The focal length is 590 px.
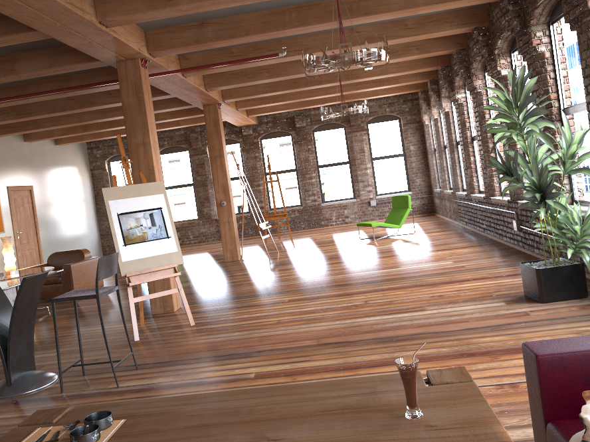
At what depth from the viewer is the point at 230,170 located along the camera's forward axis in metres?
16.4

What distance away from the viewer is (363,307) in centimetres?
601

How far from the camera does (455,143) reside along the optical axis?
40.4 ft

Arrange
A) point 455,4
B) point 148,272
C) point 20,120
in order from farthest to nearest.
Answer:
1. point 20,120
2. point 455,4
3. point 148,272

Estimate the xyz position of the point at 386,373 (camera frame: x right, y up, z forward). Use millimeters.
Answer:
(607, -1012, 3989)

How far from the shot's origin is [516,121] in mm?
5154

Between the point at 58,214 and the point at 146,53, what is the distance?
8.77 metres

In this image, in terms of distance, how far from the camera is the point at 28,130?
1163 cm

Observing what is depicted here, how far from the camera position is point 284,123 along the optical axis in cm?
1598

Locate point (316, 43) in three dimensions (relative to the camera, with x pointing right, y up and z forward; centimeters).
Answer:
(19, 157, 513)

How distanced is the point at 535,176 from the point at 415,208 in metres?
10.9

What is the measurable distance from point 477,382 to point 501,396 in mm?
257

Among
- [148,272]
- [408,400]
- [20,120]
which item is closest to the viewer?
[408,400]

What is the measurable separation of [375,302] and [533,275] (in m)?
1.59

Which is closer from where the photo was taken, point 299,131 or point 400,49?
point 400,49

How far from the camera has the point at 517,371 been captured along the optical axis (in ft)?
12.1

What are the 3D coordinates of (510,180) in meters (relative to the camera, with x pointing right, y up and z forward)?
(1.94, 0.37, 5.33)

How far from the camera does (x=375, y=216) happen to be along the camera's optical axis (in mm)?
16025

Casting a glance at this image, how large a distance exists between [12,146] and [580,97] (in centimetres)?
1131

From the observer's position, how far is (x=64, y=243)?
14.5m

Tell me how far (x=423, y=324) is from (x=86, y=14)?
13.3 ft

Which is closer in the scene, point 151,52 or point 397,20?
point 151,52

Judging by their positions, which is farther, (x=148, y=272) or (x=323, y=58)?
(x=148, y=272)
